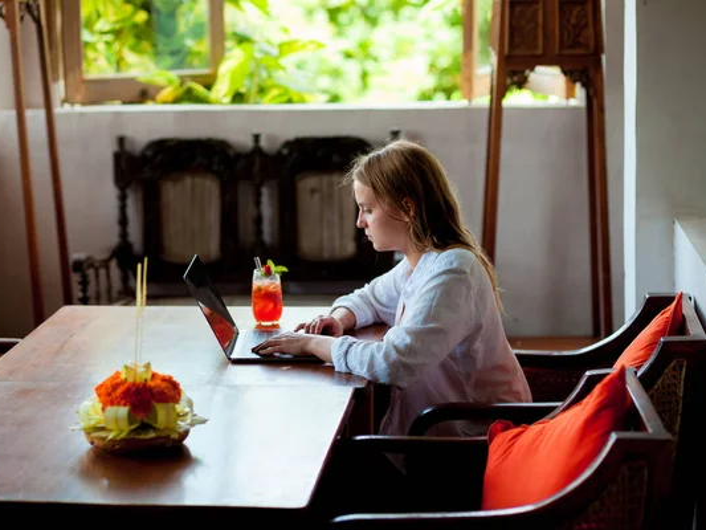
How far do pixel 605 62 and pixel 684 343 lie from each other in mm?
3193

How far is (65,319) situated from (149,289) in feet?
7.49

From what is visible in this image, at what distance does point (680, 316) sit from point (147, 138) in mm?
3403

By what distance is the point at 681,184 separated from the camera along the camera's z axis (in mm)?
3631

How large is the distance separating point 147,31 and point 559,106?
6.39 ft

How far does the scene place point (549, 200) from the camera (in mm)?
5441

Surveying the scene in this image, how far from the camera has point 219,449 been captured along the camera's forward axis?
2021 mm

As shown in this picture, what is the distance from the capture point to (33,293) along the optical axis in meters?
4.99

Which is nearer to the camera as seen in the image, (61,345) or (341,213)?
(61,345)

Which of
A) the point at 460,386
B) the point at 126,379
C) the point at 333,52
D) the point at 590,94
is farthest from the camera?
the point at 333,52

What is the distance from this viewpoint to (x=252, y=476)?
6.18 feet

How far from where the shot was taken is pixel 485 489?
216 centimetres

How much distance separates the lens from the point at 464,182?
546 centimetres

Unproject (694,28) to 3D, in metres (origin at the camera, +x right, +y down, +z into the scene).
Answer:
(0.99, -0.69, 3.59)

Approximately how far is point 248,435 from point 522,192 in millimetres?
3522

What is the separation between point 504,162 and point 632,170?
175 centimetres

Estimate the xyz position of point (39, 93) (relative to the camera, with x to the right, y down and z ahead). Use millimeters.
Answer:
(-1438, -786, 5619)

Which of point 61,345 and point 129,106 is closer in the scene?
point 61,345

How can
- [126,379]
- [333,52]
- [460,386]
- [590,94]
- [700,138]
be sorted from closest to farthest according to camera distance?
[126,379] < [460,386] < [700,138] < [590,94] < [333,52]

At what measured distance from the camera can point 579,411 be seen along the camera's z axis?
1.94m

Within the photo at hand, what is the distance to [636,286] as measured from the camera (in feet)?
12.1

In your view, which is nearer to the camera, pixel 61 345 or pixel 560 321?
pixel 61 345

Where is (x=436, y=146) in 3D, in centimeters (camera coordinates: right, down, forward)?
(37, -53, 546)
